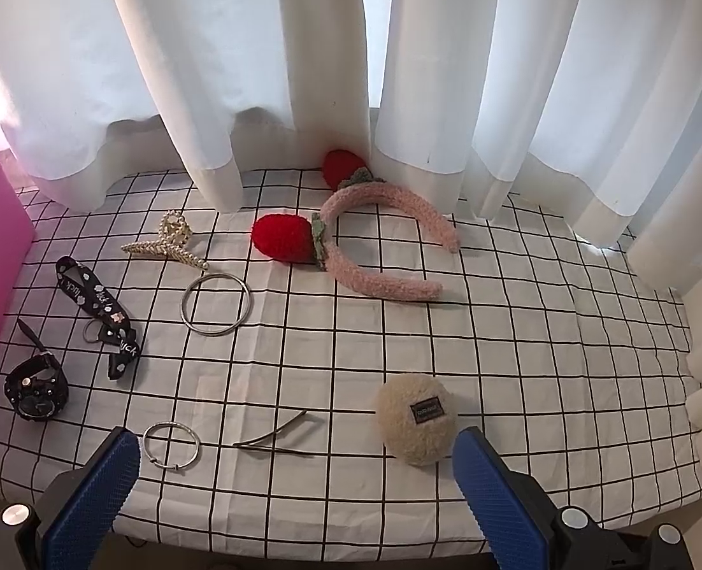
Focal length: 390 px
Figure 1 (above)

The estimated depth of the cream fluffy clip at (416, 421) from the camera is 292 mm.
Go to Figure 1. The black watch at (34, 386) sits 258 mm from the camera.
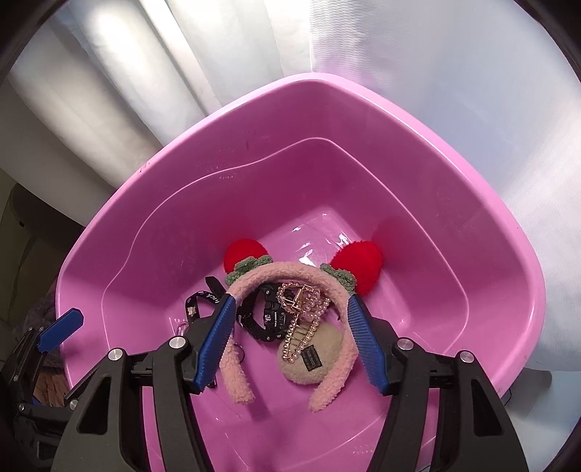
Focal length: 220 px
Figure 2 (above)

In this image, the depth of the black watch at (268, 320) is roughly 219 mm.
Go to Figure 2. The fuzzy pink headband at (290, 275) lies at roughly 223 mm from the camera.
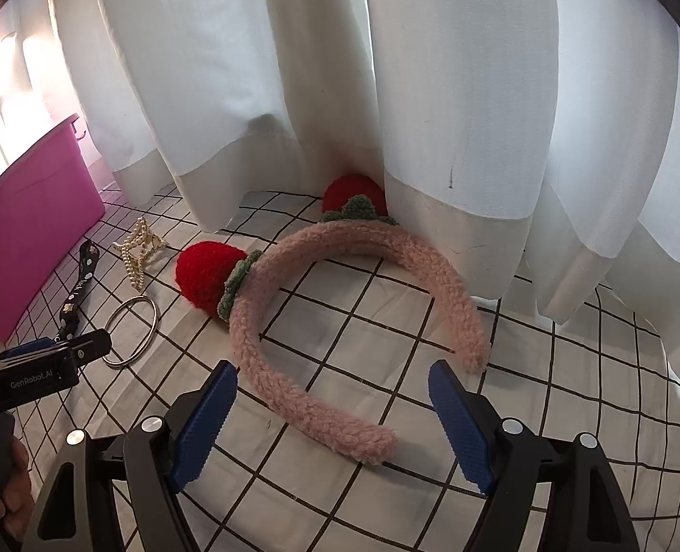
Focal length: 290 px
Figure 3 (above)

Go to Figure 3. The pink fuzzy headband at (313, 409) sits 124 mm from the camera.
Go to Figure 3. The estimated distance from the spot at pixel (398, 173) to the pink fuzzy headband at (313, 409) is 142 mm.
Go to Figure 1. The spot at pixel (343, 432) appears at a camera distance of 322 mm.
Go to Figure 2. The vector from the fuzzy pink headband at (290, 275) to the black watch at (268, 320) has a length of 51 mm.
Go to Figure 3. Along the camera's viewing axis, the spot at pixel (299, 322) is 172 mm out.
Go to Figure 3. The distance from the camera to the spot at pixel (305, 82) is 187 mm.
